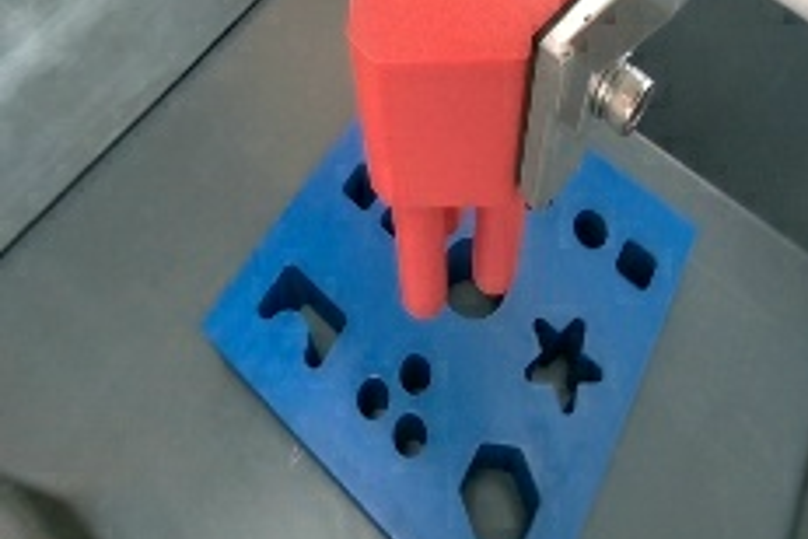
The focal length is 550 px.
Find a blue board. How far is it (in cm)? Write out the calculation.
Position in the image: (480, 446)
Edges: (241, 273), (622, 431)
Size in pixels = √((622 - 241)² + (431 - 273)²) = 412 px
True size ≈ 24.1 cm
Distance = focal length · true size / size in pixels = 550 · 24.1 / 412 = 32.2 cm
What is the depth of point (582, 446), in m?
0.30
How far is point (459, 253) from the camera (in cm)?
36.6
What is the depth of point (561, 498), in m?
0.29
